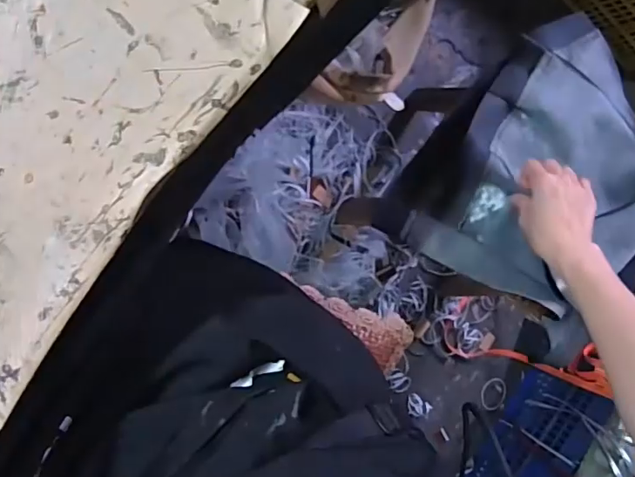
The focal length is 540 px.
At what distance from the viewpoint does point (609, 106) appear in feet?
1.873

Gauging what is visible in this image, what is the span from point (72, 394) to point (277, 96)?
25.8 cm

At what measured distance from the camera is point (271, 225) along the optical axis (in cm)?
92.2

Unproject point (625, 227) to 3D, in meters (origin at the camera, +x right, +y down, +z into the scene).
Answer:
(0.370, -0.015, 0.571)

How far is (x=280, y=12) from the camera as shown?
26.7 cm

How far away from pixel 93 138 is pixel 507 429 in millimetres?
1029

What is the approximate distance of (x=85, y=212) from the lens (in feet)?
0.831

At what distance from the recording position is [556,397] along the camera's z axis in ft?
3.256

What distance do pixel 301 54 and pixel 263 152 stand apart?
543mm

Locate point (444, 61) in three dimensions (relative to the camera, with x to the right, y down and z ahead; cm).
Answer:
(25.6, -36.2, 103.1)

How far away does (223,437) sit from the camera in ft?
0.993

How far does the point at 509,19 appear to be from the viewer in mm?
1092

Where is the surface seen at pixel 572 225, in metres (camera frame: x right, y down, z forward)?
(0.235, -0.013, 0.456)

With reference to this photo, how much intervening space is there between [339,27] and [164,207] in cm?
16.8

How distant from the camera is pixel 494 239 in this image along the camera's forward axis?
22.62 inches

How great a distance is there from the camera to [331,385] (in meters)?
0.359
